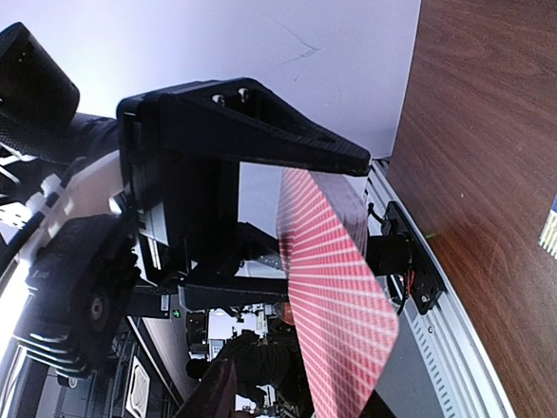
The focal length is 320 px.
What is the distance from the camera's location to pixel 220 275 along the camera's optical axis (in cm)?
15.7

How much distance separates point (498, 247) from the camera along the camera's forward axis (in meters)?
0.283

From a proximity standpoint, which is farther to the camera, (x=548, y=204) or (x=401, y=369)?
(x=401, y=369)

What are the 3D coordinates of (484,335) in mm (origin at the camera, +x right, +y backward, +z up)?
(232, -294, -144)

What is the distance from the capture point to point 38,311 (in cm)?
6.6

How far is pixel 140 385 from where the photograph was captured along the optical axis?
13.133 feet

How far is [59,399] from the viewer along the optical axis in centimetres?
271.8

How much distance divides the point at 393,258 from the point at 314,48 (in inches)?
13.97

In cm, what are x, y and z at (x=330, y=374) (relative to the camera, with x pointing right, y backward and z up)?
(1.6, -8.7, -5.0)

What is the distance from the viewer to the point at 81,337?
7.6 centimetres

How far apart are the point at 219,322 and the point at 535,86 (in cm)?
375.7

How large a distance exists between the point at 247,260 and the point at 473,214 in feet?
0.928

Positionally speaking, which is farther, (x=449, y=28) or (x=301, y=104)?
(x=301, y=104)

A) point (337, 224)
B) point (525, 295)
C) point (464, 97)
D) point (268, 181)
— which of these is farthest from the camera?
point (268, 181)

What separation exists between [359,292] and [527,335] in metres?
0.290

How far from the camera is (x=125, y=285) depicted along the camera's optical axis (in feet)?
0.360

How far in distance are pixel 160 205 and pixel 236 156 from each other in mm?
41

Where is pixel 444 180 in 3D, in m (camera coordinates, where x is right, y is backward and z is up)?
(0.219, -0.388, 0.037)

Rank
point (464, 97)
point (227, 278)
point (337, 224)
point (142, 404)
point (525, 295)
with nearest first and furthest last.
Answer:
1. point (337, 224)
2. point (227, 278)
3. point (525, 295)
4. point (464, 97)
5. point (142, 404)

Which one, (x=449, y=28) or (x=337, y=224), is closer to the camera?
(x=337, y=224)

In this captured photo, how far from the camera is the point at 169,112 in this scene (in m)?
0.111

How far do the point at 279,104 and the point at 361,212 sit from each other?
73 mm

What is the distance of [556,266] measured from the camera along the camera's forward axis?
0.669 ft
